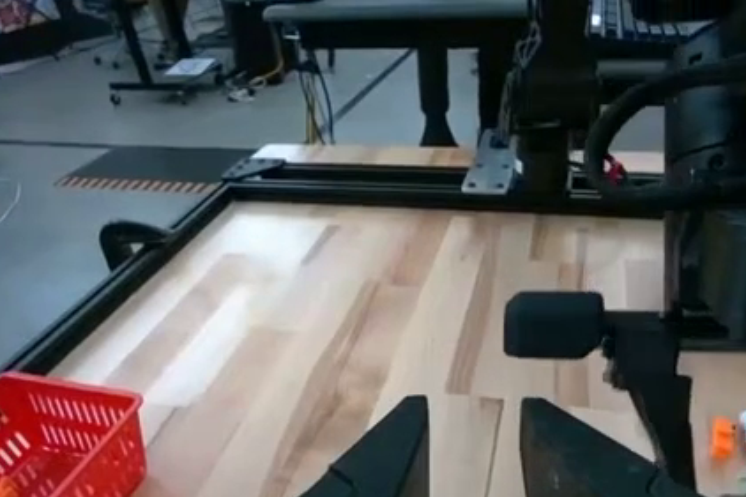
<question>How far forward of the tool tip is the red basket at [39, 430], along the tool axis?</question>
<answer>0.230 m</answer>
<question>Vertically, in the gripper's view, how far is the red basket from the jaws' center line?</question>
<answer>Down 0.140 m</answer>
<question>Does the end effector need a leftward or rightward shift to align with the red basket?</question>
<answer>Left</answer>
